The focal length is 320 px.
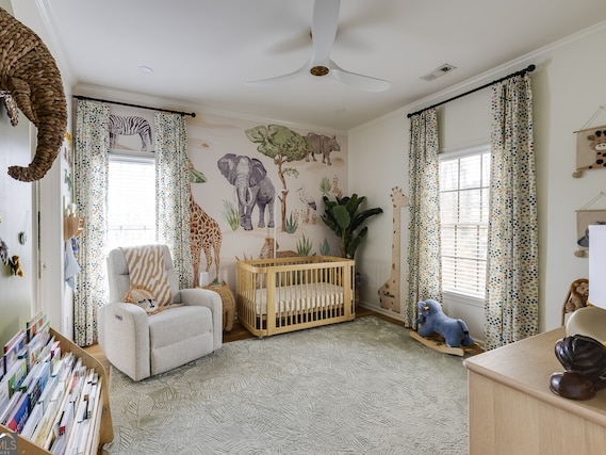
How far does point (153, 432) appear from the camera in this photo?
5.90 ft

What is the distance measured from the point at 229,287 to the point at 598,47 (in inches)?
156

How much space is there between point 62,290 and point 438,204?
11.9 ft

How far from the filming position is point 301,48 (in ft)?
8.21

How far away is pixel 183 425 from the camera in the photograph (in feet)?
6.11

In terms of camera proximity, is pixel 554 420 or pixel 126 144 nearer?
pixel 554 420

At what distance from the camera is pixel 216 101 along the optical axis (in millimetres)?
3584

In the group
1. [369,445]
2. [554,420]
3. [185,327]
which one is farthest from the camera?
[185,327]

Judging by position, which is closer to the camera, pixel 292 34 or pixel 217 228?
pixel 292 34

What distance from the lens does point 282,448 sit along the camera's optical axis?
5.57ft

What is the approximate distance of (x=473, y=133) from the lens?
3179 millimetres

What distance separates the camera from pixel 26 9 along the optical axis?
169cm

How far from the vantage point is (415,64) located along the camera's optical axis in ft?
9.18

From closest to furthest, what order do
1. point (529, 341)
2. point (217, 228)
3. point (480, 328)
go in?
point (529, 341) < point (480, 328) < point (217, 228)

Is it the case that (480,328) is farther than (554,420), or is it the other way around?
(480,328)

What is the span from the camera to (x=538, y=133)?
2690 mm

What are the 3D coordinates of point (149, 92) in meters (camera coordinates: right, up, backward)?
(-1.63, 1.43, -3.28)

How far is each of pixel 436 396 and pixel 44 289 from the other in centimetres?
302

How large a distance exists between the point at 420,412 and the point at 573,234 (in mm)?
1777

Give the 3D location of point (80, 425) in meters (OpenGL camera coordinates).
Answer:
(-0.90, -0.80, -1.25)

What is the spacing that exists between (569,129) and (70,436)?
3544 mm

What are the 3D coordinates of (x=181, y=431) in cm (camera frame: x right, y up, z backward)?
(-71, -118, -181)

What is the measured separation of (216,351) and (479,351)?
2.46 m
